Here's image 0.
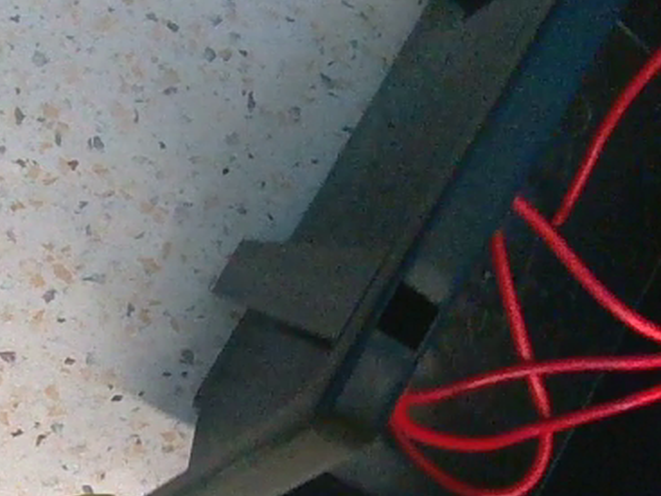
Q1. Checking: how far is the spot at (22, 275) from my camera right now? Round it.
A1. 14 centimetres

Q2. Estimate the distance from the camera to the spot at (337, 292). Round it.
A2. 10 centimetres

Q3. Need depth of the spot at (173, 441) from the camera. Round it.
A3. 16 centimetres

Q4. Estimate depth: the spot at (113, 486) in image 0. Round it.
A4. 15 centimetres

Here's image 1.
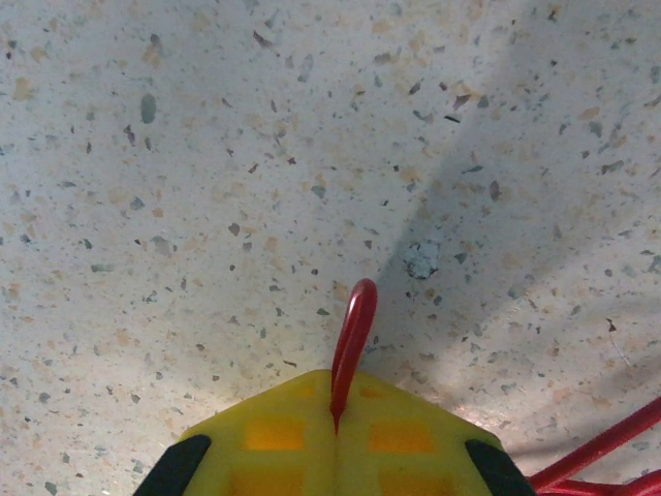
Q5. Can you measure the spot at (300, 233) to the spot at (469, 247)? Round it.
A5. 4 centimetres

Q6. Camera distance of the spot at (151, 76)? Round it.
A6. 8 centimetres

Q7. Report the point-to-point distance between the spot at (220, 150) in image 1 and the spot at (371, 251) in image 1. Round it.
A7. 4 centimetres

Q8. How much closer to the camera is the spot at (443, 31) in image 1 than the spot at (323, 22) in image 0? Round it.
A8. 10 centimetres

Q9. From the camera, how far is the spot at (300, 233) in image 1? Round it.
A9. 9 centimetres

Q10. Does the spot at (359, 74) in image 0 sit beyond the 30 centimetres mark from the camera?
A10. no

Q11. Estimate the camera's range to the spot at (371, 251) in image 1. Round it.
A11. 9 centimetres

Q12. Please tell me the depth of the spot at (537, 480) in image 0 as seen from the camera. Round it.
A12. 19 centimetres

